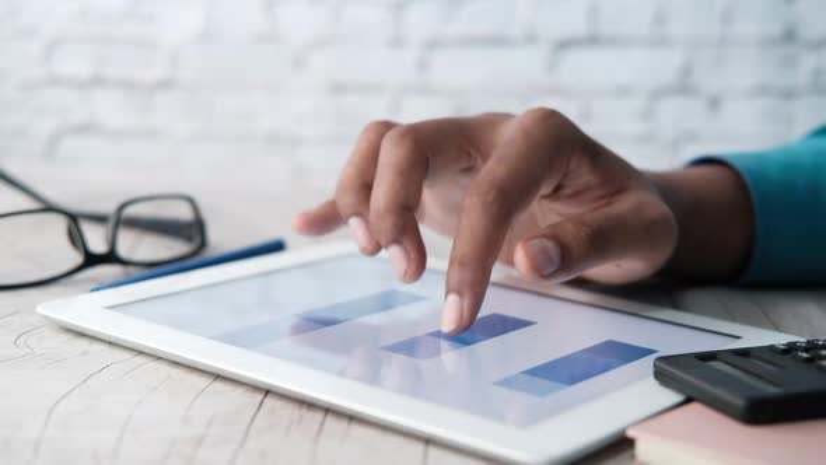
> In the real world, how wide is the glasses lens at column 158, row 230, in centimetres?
4.6 centimeters.
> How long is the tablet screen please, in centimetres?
22.1 centimeters.
